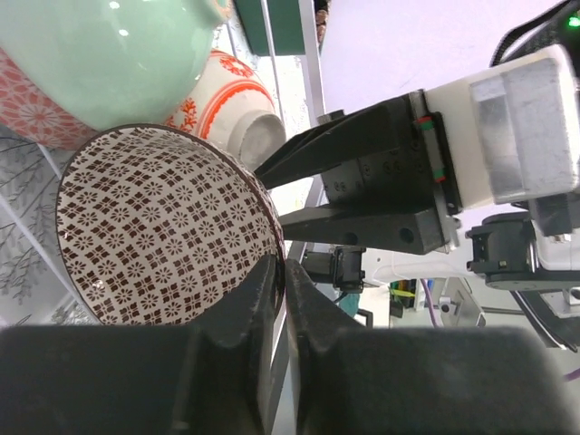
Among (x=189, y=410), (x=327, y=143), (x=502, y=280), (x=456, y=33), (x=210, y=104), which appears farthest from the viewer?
(x=456, y=33)

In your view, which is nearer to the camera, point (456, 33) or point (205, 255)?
point (205, 255)

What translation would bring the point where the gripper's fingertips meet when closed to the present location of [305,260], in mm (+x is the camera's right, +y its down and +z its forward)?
(47, 61, 558)

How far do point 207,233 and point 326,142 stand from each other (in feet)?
0.254

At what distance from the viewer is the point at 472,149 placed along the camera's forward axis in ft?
0.504

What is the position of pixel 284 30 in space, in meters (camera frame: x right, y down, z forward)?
(0.001, -0.222, 0.412)

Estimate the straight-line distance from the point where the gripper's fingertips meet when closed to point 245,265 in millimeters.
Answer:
39

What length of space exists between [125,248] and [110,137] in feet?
0.214

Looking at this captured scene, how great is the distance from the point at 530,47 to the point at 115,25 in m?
0.189

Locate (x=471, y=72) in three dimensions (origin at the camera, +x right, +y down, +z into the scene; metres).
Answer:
(0.359, -0.282, 0.668)

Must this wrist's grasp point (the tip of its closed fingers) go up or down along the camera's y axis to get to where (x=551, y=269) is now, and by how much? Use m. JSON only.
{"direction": "down", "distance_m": 0.041}

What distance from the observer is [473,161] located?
0.156 m

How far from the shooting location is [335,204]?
233mm

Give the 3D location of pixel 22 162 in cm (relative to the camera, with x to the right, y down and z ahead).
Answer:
(-13.0, -2.9, 17.5)

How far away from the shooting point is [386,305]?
121.61 inches

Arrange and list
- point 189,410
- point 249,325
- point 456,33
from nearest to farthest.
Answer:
1. point 189,410
2. point 249,325
3. point 456,33

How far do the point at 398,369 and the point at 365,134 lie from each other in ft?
0.489

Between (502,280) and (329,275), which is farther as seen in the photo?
(329,275)

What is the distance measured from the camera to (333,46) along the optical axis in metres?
0.685

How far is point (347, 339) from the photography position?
0.040 metres

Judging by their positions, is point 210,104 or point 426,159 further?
point 210,104

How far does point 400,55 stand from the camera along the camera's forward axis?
675 millimetres

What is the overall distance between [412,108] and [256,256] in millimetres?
101

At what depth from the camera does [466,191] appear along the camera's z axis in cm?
16.4

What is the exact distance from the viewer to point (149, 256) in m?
0.191

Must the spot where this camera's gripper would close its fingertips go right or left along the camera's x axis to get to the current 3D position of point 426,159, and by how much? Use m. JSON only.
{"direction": "right", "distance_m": 0.068}

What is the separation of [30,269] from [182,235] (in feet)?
0.257
